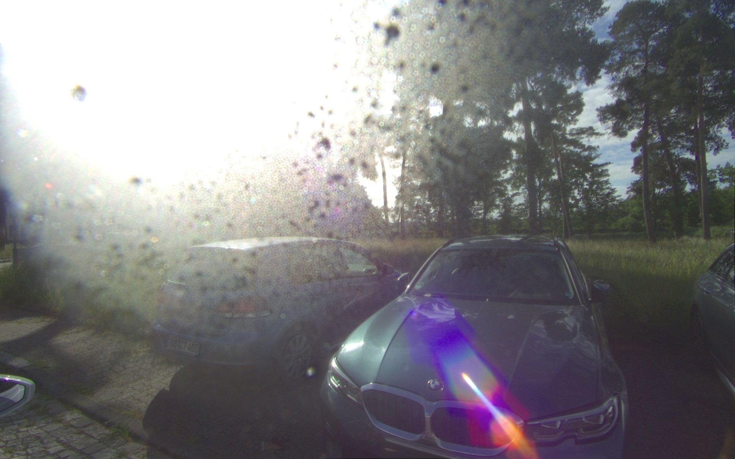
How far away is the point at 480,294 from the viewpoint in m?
4.23

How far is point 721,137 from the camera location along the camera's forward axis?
1438 inches

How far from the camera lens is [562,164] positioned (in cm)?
4496

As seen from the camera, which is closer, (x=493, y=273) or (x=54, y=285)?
(x=493, y=273)

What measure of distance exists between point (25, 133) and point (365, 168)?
88.5 ft

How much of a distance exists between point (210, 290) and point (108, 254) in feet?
17.7

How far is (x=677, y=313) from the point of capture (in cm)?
461

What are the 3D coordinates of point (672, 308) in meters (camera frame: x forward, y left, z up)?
(4.66, -3.77, -0.86)

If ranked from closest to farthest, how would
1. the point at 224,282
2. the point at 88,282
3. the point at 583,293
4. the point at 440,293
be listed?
the point at 583,293
the point at 224,282
the point at 440,293
the point at 88,282

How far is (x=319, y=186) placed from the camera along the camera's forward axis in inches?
903

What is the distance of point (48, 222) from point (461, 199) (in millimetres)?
83998

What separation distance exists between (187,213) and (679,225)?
60.8 metres

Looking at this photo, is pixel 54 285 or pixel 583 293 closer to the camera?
pixel 583 293

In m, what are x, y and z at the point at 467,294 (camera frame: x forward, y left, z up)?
(4.26, -1.13, -0.64)

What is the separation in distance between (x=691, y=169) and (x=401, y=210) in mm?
31654

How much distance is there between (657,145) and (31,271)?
53.1 m

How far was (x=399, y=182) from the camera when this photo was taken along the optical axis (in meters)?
53.6

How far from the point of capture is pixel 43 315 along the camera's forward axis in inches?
272

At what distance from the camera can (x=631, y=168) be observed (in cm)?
4414

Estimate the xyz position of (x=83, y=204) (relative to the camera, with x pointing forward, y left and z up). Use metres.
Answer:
(60.61, 45.88, 4.91)

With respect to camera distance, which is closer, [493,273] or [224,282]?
[224,282]

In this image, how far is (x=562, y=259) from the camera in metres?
3.34

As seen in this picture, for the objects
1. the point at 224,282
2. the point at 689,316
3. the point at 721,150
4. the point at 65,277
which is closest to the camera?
the point at 224,282
